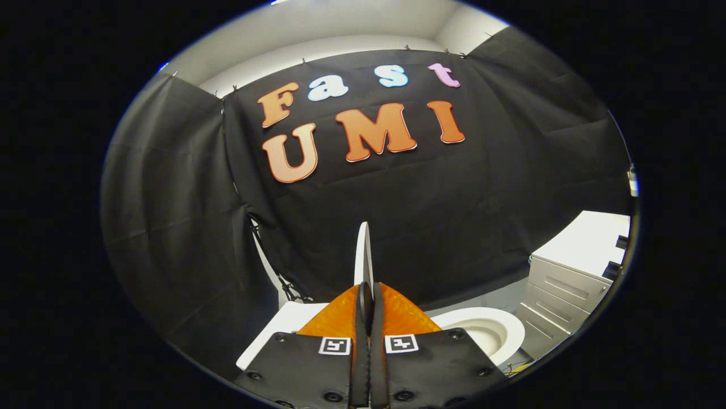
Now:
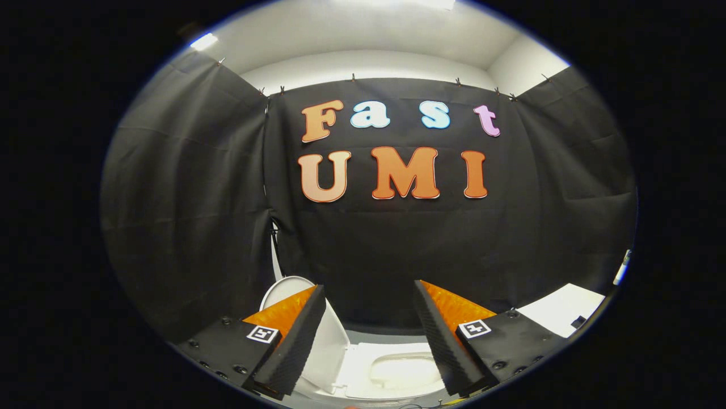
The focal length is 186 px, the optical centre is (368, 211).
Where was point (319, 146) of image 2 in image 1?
[281, 127]
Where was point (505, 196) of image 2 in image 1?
[483, 138]
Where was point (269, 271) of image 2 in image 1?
[261, 272]
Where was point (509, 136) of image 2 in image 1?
[469, 86]
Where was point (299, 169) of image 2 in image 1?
[265, 154]
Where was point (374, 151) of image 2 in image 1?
[338, 116]
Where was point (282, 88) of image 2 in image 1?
[235, 87]
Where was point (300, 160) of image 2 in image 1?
[265, 145]
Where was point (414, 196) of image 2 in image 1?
[391, 151]
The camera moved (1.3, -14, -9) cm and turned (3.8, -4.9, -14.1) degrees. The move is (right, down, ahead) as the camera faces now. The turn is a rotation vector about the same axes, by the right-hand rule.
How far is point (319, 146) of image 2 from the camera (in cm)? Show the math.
Match in image 1: (281, 127)
Lens distortion: too large to triangulate
Depth ≈ 105.1 cm
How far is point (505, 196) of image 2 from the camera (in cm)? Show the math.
Match in image 1: (483, 138)
Lens distortion: too large to triangulate
Depth ≈ 95.3 cm
